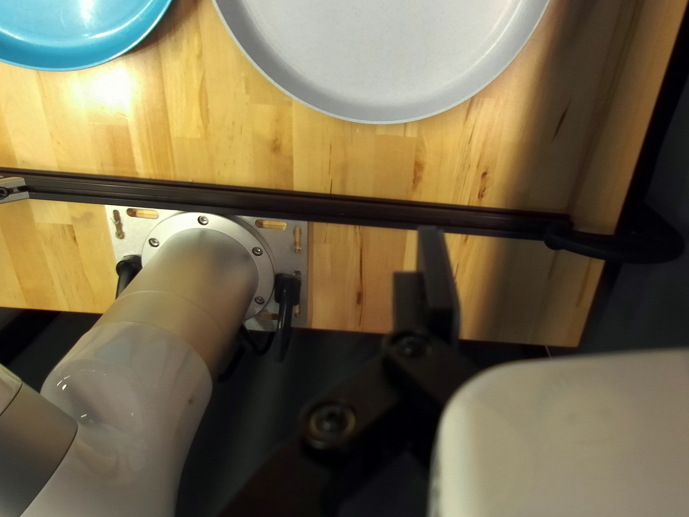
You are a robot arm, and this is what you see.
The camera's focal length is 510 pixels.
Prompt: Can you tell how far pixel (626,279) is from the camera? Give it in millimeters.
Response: 511

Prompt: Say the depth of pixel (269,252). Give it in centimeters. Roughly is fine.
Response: 49

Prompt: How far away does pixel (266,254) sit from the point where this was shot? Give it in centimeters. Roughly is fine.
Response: 49

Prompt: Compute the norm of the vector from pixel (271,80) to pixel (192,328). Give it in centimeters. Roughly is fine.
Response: 19

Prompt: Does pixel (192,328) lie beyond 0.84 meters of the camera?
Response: no

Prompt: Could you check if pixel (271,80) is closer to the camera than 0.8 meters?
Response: yes

